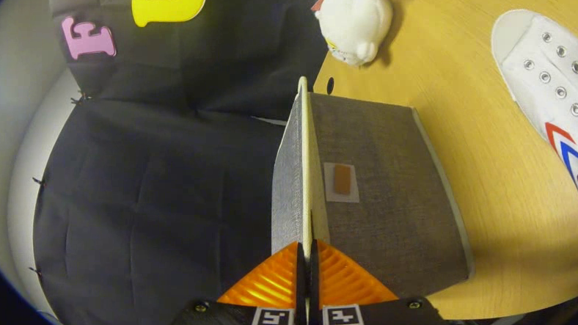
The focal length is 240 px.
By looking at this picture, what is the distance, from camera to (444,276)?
16.8cm

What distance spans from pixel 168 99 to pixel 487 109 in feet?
3.994

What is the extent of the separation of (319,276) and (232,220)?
82.0 cm

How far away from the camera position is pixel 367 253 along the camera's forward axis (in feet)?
0.559

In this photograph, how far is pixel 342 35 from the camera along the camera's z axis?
35.6 cm

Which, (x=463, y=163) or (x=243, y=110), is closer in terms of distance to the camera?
(x=463, y=163)

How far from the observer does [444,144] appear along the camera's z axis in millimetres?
253

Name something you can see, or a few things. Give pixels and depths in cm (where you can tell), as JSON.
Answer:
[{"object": "plush penguin", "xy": [347, 10], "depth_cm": 31.7}, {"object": "wooden table", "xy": [476, 58], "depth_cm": 18.3}, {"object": "white shoe", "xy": [571, 109]}]

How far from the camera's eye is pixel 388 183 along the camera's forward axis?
0.213 metres

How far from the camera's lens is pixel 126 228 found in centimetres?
71.7

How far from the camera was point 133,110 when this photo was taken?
97.4 centimetres

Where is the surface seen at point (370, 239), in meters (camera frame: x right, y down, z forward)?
(0.064, 0.072, 0.178)

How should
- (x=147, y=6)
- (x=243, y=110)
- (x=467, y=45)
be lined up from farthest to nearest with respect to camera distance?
(x=243, y=110), (x=147, y=6), (x=467, y=45)

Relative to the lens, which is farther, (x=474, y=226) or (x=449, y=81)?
(x=449, y=81)

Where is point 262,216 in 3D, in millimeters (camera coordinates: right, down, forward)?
(-103, 239, 912)

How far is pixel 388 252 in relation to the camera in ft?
0.571

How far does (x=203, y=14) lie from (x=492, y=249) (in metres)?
0.948

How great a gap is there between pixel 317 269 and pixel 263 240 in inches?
31.66
